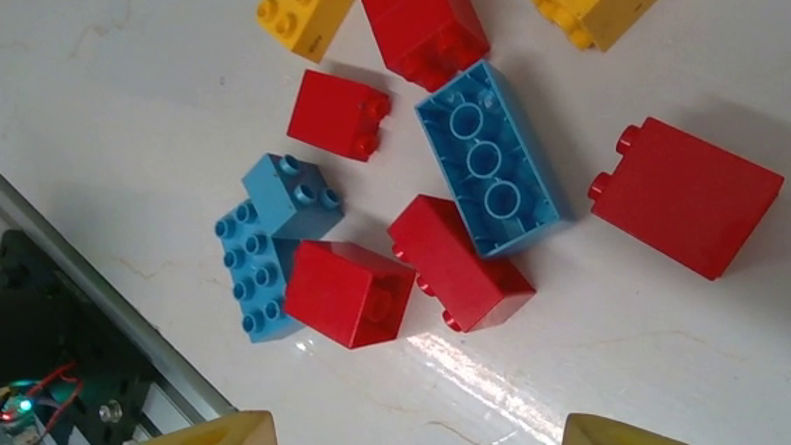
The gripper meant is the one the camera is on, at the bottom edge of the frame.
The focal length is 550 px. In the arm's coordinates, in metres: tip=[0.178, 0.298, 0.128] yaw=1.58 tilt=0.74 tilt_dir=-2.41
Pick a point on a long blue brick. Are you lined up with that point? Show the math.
Long blue brick: at (490, 160)
Spot straight below the gripper: (588, 358)
Offset right in the image ~ -0.030 m
Offset up in the image ~ 0.070 m
Image right, in the arm's axes = (cos(yaw), sin(yaw)) = (cos(1.58), sin(1.58)) = (-0.009, 1.000)
Image up, in the arm's axes = (-sin(yaw), cos(yaw)) = (-1.000, -0.009)
Move = offset right * image right + offset up * image up = -0.030 * (-0.009, 1.000) + 0.070 * (-1.000, -0.009) = (-0.070, -0.031) m
Target = tip + move = (0.178, 0.298) + (-0.070, -0.031) = (0.108, 0.267) m
Length of the move = sqrt((-0.070)**2 + (-0.031)**2) = 0.077 m
Lined up (within 0.02 m)? 0.077 >= 0.02, so no
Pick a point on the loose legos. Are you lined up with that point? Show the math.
Loose legos: at (335, 115)
Spot straight below the gripper: (588, 358)
Offset right in the image ~ -0.101 m
Offset up in the image ~ 0.097 m
Image right, in the arm's axes = (cos(yaw), sin(yaw)) = (cos(1.58), sin(1.58)) = (-0.009, 1.000)
Image up, in the arm's axes = (-sin(yaw), cos(yaw)) = (-1.000, -0.009)
Move = offset right * image right + offset up * image up = -0.101 * (-0.009, 1.000) + 0.097 * (-1.000, -0.009) = (-0.096, -0.102) m
Target = tip + move = (0.178, 0.298) + (-0.096, -0.102) = (0.082, 0.196) m
Length of the move = sqrt((-0.096)**2 + (-0.102)**2) = 0.140 m
Lined up (within 0.02 m)? 0.140 >= 0.02, so no
